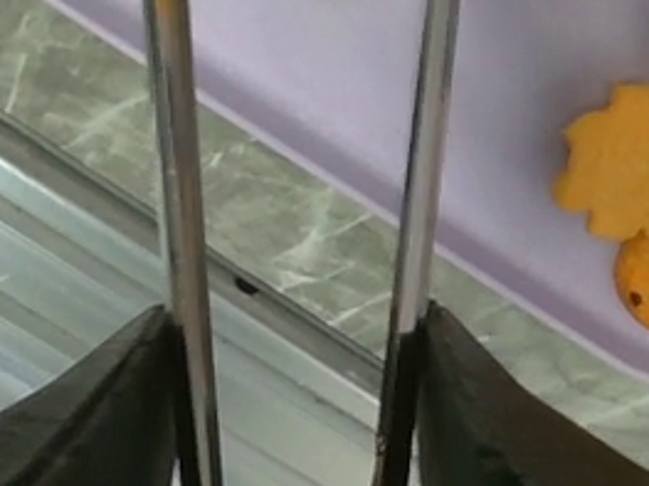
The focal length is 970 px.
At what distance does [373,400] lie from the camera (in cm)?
30.0

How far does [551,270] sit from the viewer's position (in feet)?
0.882

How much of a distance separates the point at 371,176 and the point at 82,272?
0.297ft

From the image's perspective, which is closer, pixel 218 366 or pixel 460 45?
pixel 460 45

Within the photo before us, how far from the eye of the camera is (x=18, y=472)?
84 mm

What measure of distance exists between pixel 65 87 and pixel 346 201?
0.266 feet

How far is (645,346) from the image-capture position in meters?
0.277

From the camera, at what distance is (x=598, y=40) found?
235 millimetres

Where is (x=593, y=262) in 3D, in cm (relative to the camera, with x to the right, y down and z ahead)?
(7.4, 0.5, 26.6)

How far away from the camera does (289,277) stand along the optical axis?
28.0cm

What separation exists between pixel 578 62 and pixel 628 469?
169 mm

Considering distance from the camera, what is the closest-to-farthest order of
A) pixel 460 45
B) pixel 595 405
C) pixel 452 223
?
pixel 460 45, pixel 452 223, pixel 595 405

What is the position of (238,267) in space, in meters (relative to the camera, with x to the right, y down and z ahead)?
(-0.025, 0.007, 0.280)

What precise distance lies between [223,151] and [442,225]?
0.205ft

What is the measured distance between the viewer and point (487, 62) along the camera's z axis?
9.45 inches

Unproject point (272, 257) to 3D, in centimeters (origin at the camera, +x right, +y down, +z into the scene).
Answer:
(-1.5, 0.4, 27.8)

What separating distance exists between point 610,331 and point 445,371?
17.6 centimetres

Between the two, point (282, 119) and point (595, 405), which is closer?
point (282, 119)

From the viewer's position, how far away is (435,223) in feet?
0.857

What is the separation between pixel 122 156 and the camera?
0.869ft

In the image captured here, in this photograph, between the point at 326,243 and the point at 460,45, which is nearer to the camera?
the point at 460,45

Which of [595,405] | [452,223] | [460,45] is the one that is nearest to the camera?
[460,45]
